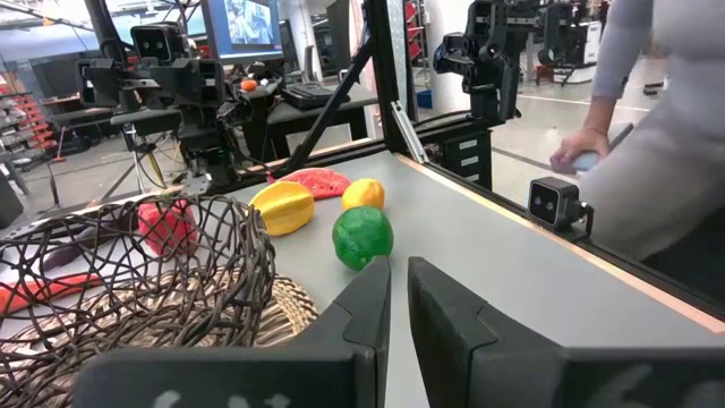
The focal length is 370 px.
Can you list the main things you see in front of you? I see a gray table with colorful toy-like produce, a dark basket, a round woven mat, black robotic equipment, a monitor and a person standing to the right.
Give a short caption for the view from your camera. Robot gripper over a workspace in a lab
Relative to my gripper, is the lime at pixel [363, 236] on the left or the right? Left.
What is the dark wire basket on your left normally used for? It is normally used for holding or storing things such as fruit.
